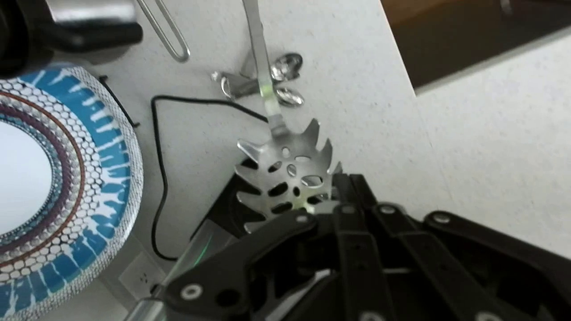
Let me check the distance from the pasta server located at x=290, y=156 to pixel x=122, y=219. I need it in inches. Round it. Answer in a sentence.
From the pasta server located at x=290, y=156 to pixel x=122, y=219 it is 18 in.
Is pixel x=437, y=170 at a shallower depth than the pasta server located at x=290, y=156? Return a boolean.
false
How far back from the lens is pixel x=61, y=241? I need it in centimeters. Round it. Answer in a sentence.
Along the camera's viewing axis, pixel x=61, y=241 is 51 cm out.
